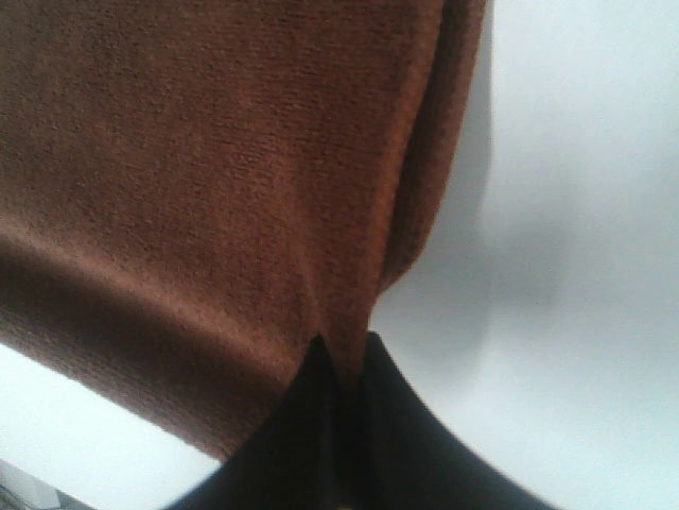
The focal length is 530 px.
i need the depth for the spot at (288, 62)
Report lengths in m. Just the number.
0.134

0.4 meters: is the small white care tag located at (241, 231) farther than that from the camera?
not in this picture

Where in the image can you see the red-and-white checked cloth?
not in this picture

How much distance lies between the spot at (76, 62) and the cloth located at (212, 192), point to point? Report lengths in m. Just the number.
0.061

